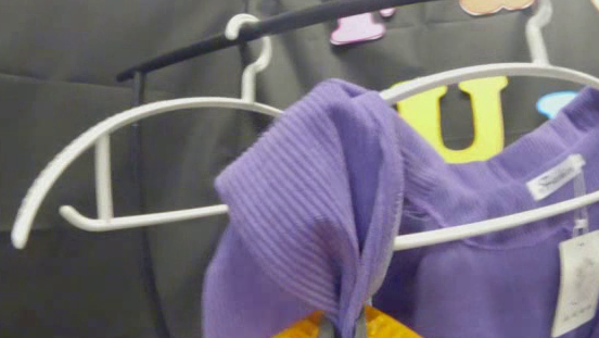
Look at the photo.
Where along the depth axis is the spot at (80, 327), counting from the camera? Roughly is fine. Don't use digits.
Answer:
Sixty-eight centimetres
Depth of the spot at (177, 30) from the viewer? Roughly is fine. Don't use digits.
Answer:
One hundred four centimetres
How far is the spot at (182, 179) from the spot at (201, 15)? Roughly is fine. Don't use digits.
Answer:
Sixty-seven centimetres
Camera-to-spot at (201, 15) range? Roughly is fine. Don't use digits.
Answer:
One hundred twelve centimetres
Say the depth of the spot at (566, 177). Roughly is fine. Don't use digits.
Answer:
Nineteen centimetres
